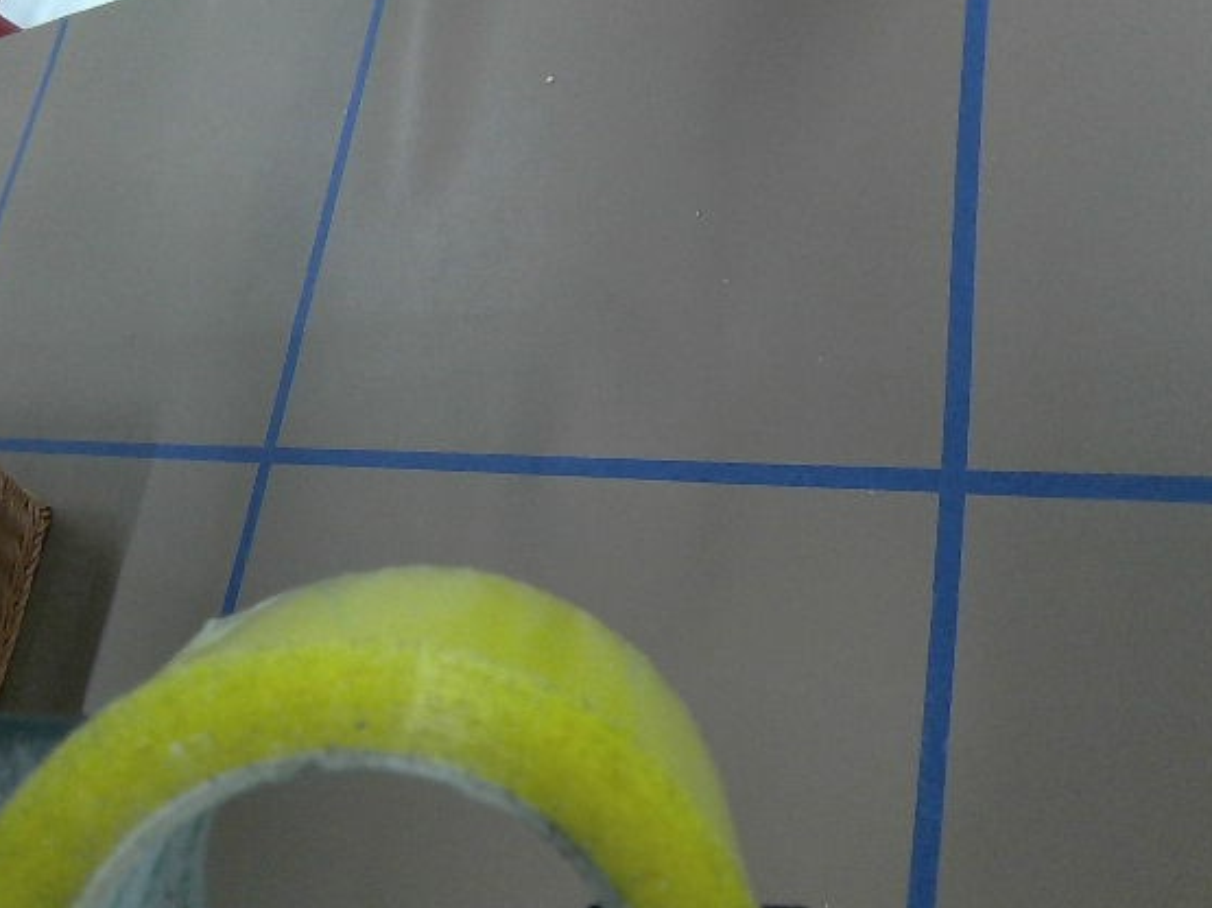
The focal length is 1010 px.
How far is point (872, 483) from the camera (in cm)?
42.3
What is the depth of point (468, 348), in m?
0.556
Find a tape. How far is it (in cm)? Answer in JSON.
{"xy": [474, 682], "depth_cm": 13.0}
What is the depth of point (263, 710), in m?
0.130
